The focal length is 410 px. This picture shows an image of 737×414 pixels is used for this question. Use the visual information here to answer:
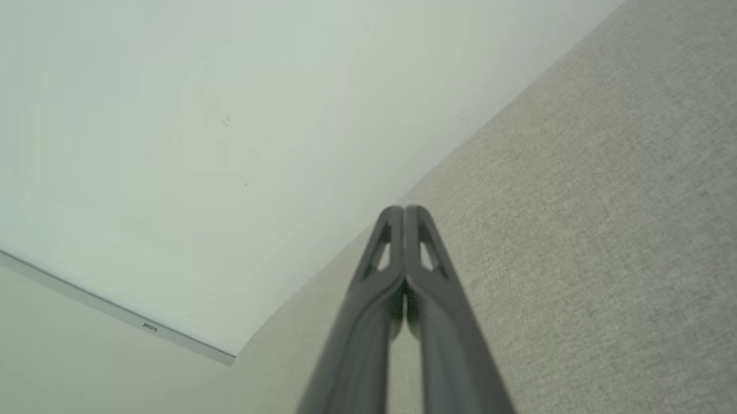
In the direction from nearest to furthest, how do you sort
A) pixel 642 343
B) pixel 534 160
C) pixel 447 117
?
pixel 642 343, pixel 534 160, pixel 447 117

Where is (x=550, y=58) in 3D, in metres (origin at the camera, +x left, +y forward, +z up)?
(-0.272, 0.576, 0.222)

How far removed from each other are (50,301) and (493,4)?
124.2cm

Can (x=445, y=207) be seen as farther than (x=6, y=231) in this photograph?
No

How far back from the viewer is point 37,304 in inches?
41.51

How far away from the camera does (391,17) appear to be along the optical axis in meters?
0.580

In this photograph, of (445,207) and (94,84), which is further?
(94,84)

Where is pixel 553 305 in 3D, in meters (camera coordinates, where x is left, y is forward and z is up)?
(-0.105, 0.224, -0.056)

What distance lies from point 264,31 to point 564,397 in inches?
24.25

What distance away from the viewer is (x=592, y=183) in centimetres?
24.8

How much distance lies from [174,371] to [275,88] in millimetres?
909

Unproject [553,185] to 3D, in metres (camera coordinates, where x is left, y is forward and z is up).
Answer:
(-0.132, 0.278, 0.015)

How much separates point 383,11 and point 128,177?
0.604 m

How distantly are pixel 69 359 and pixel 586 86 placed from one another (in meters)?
1.241

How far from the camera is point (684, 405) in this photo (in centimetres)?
15.1

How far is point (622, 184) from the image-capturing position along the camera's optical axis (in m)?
0.228

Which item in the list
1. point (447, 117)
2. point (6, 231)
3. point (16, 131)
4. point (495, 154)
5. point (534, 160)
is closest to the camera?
point (534, 160)

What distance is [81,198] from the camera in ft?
2.939

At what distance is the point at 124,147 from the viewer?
0.793 metres

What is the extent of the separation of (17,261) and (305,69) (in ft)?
3.193

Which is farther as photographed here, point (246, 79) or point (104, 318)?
point (104, 318)

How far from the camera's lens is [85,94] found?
736 millimetres

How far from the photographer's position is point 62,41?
0.683 meters
